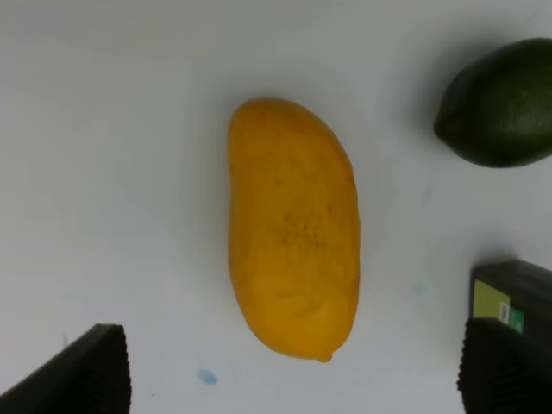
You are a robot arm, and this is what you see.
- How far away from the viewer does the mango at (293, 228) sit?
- Roughly 22.3 centimeters from the viewpoint.
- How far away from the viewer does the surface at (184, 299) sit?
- Roughly 27.0 centimeters from the viewpoint.
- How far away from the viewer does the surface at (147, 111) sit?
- Roughly 25.5 centimeters from the viewpoint.
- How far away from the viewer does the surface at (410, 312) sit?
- Roughly 29.3 centimeters from the viewpoint.
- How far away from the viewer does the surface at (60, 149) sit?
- Roughly 25.1 centimeters from the viewpoint.
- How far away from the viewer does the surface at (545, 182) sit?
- Roughly 29.5 centimeters from the viewpoint.
